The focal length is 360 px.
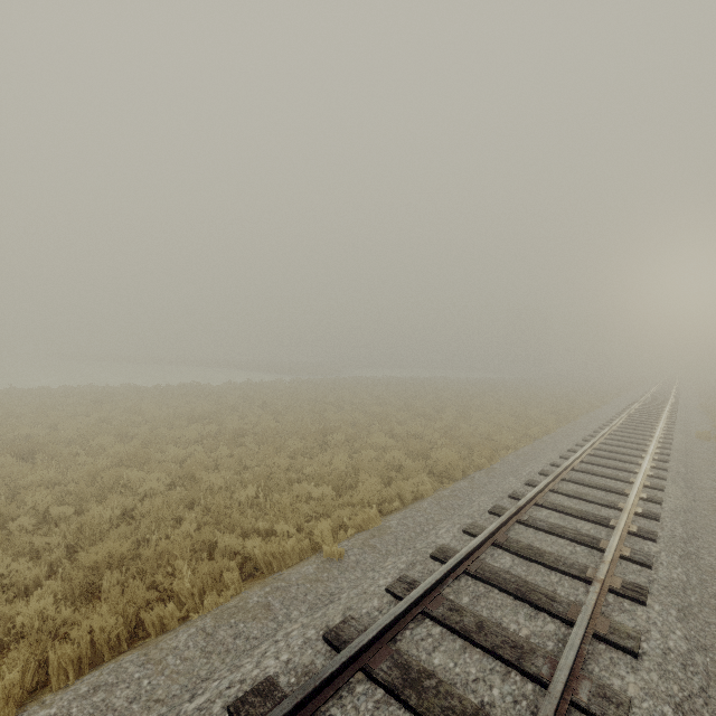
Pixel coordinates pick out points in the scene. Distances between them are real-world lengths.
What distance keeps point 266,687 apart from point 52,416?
1530 centimetres

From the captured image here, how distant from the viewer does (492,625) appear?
13.3 ft

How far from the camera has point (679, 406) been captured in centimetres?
2462

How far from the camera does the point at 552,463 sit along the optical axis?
33.5 ft

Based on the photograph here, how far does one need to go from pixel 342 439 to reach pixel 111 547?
314 inches

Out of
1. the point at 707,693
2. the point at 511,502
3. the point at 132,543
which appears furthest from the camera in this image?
the point at 511,502

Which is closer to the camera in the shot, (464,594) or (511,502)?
(464,594)

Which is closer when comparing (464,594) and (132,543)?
(464,594)

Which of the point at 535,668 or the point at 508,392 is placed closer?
the point at 535,668

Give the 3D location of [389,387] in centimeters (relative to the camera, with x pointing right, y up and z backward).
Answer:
(283, -263, -3178)

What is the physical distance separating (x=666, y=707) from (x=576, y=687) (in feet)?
2.56

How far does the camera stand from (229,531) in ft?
22.4

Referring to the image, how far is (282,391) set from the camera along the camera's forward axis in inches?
1024

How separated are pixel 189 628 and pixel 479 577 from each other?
369 centimetres

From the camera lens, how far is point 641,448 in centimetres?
1244

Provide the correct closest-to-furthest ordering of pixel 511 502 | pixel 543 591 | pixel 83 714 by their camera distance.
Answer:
1. pixel 83 714
2. pixel 543 591
3. pixel 511 502

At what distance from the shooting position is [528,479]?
29.0 ft

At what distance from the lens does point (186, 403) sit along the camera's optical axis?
64.9 ft

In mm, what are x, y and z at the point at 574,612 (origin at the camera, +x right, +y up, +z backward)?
(2596, -3052, -4293)

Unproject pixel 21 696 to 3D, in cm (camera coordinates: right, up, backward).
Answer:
(-325, -328, -346)

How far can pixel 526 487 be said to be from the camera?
27.9 ft
